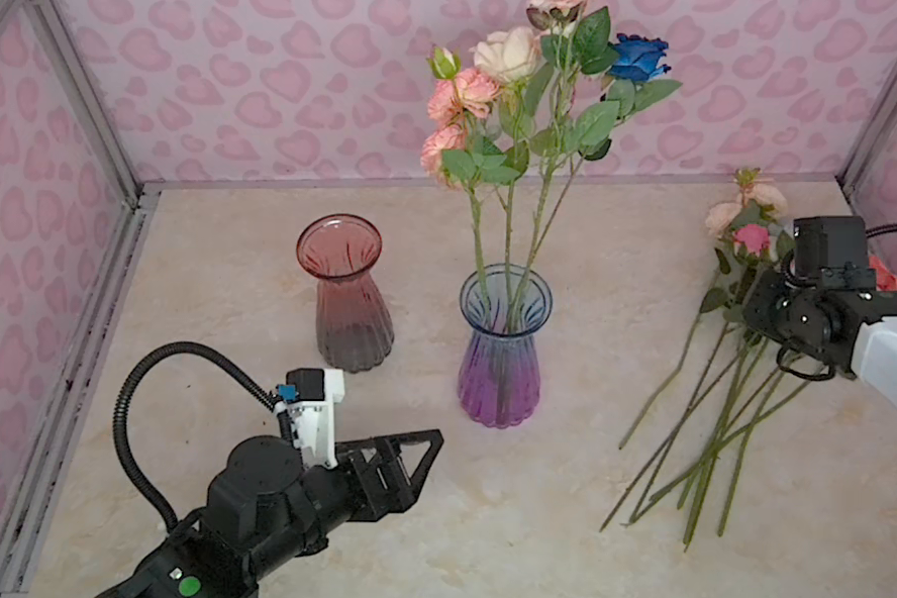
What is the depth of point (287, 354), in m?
1.038
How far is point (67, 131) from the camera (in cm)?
110.5
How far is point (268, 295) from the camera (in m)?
1.097
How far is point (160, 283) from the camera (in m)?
1.119
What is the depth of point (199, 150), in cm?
121.7
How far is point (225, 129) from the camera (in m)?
1.188
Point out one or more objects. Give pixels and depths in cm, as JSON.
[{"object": "purple blue glass vase", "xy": [506, 306], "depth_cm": 87.0}, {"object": "red glass vase", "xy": [355, 331], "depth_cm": 93.9}]
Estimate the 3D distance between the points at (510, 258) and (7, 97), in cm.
67.6
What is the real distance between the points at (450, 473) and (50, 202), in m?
0.671
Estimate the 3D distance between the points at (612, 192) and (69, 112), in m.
0.837
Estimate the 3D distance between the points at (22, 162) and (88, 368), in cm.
29.0
